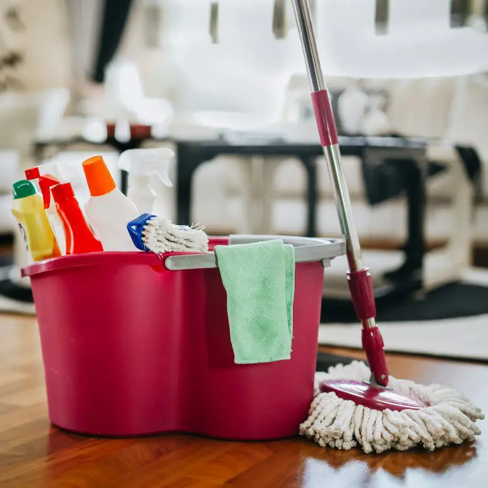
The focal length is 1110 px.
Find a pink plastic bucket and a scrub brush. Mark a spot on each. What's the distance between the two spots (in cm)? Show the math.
Pink plastic bucket: at (167, 345), depth ~ 160.4 cm
Scrub brush: at (166, 235), depth ~ 156.5 cm
Offset in the image plane ~ 15.8 cm
Depth offset = 160.4 - 156.5 = 3.9 cm
Total distance = sqrt(offset in the image plane**2 + depth offset**2) = sqrt(15.8**2 + 3.9**2) = 16.3 cm
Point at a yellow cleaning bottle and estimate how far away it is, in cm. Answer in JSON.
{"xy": [33, 222], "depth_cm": 166.9}
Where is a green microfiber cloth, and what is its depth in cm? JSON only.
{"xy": [258, 298], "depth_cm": 155.3}
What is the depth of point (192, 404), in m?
1.629
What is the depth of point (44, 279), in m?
1.631
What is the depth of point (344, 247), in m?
1.652
